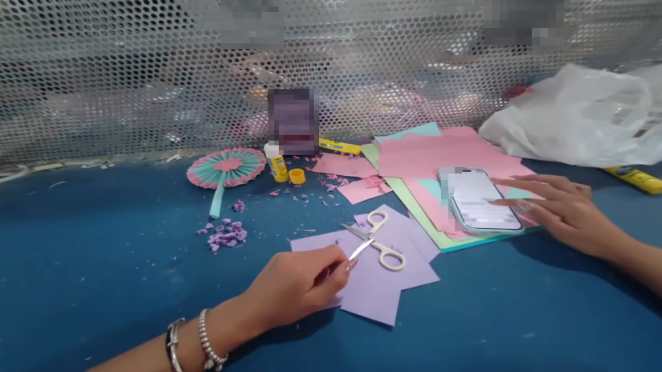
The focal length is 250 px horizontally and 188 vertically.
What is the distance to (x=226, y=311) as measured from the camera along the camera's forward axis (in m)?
0.236

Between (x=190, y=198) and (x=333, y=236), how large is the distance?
0.257 meters

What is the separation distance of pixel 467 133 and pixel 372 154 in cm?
22.5

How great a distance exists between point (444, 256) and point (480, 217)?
0.088m

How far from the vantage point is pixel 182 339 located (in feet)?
0.713

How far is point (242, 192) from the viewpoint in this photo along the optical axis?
0.425m

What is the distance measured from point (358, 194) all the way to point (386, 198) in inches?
1.74

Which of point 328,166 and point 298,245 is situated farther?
point 328,166

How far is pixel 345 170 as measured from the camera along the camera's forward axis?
1.493 ft

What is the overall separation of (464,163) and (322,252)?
34.5cm

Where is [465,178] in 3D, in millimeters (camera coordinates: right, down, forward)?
(214, -18, 400)

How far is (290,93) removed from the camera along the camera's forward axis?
46.2cm

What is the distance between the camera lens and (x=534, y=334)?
0.247 metres

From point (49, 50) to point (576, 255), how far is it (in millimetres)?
1089

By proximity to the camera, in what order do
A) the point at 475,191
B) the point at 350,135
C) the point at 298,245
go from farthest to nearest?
the point at 350,135 > the point at 475,191 > the point at 298,245

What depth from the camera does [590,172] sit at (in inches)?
16.61

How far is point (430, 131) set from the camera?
20.76 inches

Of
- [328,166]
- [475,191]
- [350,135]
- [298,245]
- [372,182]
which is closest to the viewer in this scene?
[298,245]

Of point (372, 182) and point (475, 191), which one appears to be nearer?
point (475, 191)

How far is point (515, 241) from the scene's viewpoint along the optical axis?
0.325m

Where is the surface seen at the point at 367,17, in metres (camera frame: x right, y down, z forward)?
(0.112, -0.682, 0.711)

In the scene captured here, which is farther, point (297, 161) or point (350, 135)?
point (350, 135)

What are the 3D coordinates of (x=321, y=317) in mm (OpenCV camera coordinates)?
(-10, 173, 267)
